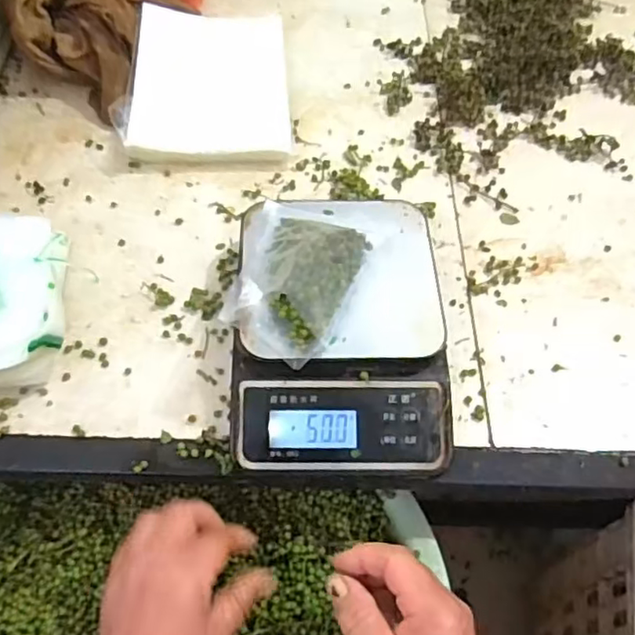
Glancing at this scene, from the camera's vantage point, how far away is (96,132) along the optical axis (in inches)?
23.68

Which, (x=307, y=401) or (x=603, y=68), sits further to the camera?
(x=603, y=68)

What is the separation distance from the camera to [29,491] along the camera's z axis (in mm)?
498

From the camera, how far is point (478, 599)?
0.815 meters

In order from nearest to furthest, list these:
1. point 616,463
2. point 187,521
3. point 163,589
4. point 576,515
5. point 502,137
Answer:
point 163,589 → point 187,521 → point 616,463 → point 502,137 → point 576,515

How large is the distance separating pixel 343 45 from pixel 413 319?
39.8 centimetres

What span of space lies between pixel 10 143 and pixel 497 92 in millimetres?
497

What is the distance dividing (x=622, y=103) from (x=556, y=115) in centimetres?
8.0

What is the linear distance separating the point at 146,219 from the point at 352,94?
261 millimetres

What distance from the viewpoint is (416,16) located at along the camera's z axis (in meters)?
0.728

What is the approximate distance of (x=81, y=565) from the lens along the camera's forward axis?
45.0 centimetres

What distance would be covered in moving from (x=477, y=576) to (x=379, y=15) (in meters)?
0.722

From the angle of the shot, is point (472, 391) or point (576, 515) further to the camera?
point (576, 515)

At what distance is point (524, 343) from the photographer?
1.628 ft

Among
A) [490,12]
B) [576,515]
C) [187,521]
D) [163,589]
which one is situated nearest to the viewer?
[163,589]

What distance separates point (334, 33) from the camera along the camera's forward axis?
705mm

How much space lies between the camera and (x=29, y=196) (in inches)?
21.82

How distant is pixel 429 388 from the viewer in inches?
17.14

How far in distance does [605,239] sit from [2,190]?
0.547 meters

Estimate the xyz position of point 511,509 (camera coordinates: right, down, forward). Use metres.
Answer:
(0.270, 0.267, 0.879)

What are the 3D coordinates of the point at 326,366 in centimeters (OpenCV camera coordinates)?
(0.6, 3.4, 43.6)

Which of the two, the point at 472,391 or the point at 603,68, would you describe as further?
the point at 603,68

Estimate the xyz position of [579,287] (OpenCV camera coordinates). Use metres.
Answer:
(0.219, -0.025, 0.526)
